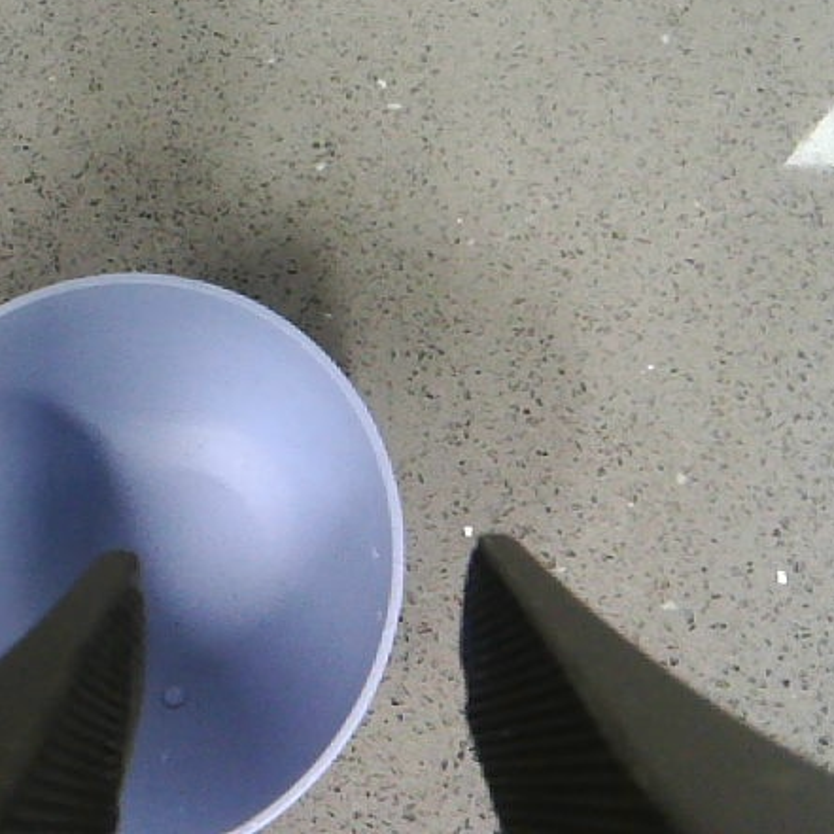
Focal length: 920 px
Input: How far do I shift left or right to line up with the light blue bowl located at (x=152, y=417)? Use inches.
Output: left 2in
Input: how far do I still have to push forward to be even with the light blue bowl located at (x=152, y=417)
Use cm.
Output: around 17cm
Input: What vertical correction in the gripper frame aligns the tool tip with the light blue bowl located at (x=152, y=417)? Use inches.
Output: down 2in
